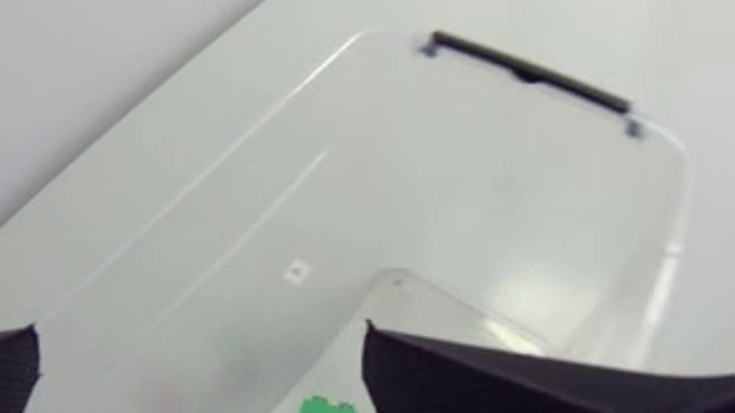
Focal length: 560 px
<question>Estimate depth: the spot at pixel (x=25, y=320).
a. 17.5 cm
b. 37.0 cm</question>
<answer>b.</answer>
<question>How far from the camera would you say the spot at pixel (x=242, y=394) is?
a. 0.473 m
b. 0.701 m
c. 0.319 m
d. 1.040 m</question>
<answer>c.</answer>
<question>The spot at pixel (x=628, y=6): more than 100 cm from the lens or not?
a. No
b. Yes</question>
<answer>a.</answer>
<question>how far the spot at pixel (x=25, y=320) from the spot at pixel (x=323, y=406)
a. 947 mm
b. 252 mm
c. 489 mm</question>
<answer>b.</answer>
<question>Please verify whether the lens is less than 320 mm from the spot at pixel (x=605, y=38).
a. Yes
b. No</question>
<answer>b.</answer>
